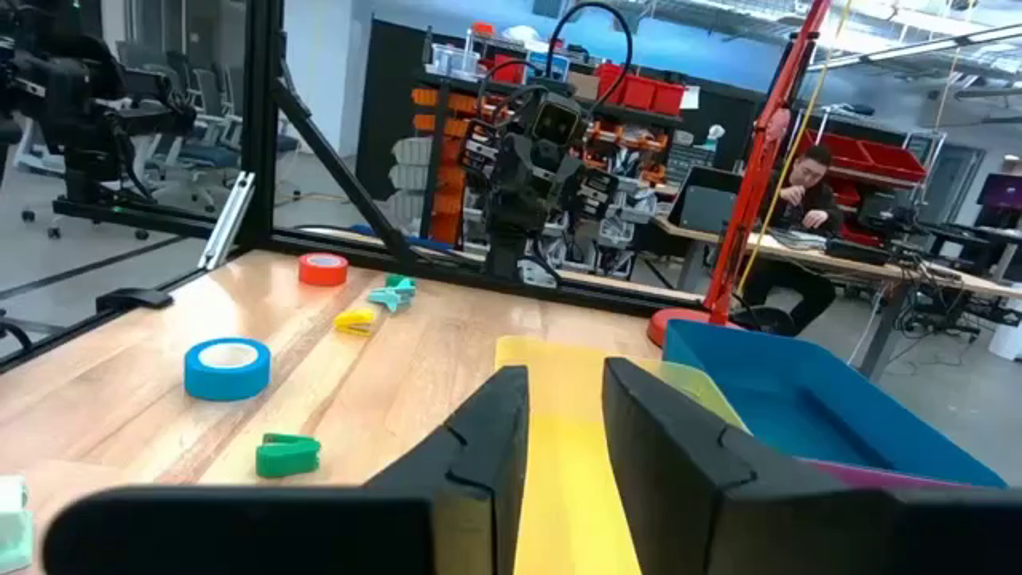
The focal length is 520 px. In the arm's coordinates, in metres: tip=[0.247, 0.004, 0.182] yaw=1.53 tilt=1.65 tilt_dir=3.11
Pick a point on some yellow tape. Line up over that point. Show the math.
Yellow tape: at (562, 456)
Going straight down, the gripper lands: below the picture
Offset right in the picture ≈ 0.062 m
Offset up in the picture ≈ 0.253 m
Picture right, in the arm's axes = (cos(yaw), sin(yaw)) = (cos(1.53), sin(1.53)) = (0.041, 0.999)
Picture up, in the arm's axes = (-sin(yaw), cos(yaw)) = (-0.999, 0.041)
Move = offset right × picture right + offset up × picture up = 0.062 × (0.041, 0.999) + 0.253 × (-0.999, 0.041) = (-0.250, 0.072) m
Goal = tip + move = (0.247, 0.004) + (-0.250, 0.072) = (-0.003, 0.076) m
Distance to move = √((-0.250)² + 0.072²) = 0.260 m
Lined up before moving (within 0.02 m)? 0.260 ≥ 0.02, so no
